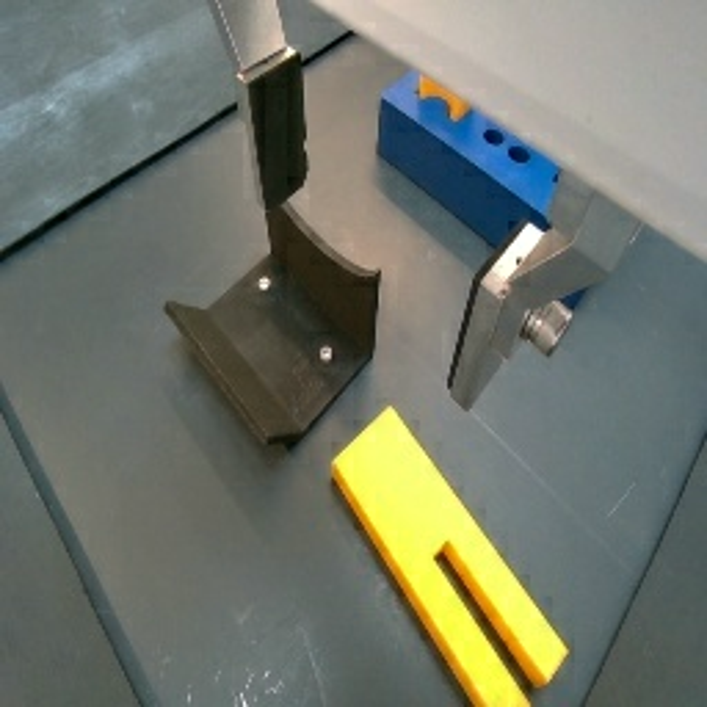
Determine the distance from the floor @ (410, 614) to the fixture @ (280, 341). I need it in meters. It's about 0.176 metres.
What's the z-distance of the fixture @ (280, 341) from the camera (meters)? Its depth is about 0.343 metres.
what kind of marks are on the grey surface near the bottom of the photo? pale scratches and scuffs
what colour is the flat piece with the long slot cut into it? bright yellow
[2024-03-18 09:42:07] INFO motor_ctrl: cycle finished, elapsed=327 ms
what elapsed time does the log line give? 327 ms
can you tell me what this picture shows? a robot gripper's metal fingers over a grey surface with a black curved holder, a yellow slotted piece and a blue block with holes in it.
